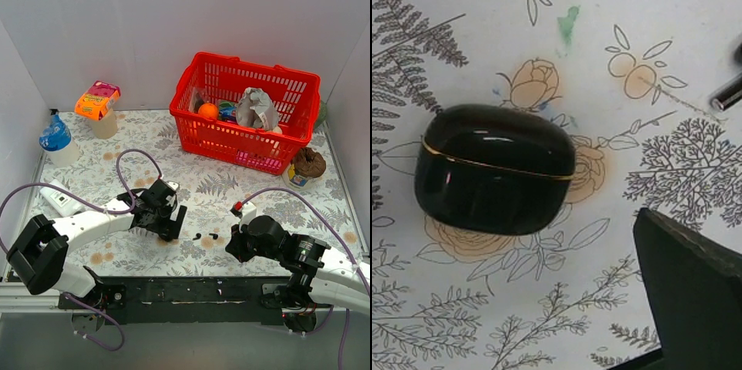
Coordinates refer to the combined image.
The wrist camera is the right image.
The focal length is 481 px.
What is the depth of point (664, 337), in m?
0.124
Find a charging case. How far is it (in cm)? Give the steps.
Position in the image: (497, 182)
Opposite edges: (417, 157), (570, 183)
Span in pixels = sqrt((570 - 417)^2 + (183 - 157)^2) = 155 px
Real span: about 5.2 cm
Depth = focal length * real span / span in pixels = 481 * 5.2 / 155 = 16.1 cm
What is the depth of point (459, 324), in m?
0.212
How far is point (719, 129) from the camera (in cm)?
18.6
